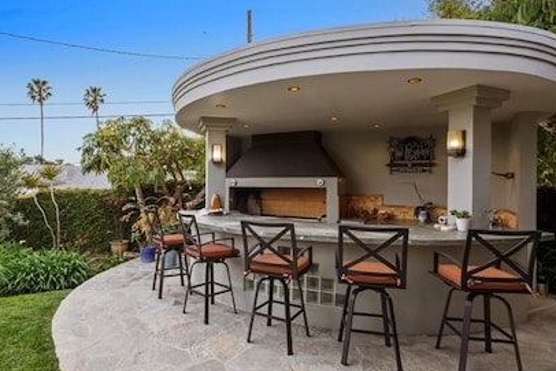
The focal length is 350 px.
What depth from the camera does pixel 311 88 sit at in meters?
3.72

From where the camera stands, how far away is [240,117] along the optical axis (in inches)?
213

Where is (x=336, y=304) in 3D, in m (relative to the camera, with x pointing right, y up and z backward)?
(0.58, -1.26, -3.88)

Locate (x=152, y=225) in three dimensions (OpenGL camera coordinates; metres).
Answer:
(-2.13, -0.67, -5.74)

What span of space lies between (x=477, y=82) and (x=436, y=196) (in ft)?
9.88

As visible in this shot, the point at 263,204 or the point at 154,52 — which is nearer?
the point at 263,204

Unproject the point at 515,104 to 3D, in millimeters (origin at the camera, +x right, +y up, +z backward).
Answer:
(2841, 990, -4718)

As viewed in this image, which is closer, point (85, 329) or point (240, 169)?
point (85, 329)

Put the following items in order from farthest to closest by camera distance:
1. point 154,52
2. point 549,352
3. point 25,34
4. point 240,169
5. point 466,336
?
point 154,52 → point 25,34 → point 240,169 → point 549,352 → point 466,336

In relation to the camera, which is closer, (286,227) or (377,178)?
(286,227)

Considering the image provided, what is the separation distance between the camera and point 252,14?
996 centimetres

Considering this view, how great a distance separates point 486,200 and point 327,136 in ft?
11.1

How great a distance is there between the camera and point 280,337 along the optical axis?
3.56m

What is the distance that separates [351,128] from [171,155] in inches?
152

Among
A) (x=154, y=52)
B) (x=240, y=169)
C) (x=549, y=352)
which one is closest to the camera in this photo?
(x=549, y=352)

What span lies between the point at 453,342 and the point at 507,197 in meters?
2.93

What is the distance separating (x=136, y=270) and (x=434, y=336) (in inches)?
183

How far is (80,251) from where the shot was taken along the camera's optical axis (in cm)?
790

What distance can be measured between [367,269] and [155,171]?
526 cm

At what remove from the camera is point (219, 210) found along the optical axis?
5.51 m

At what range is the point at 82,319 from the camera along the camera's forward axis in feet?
12.5

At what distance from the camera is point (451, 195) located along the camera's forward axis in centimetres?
433

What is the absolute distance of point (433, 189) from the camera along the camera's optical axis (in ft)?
21.1
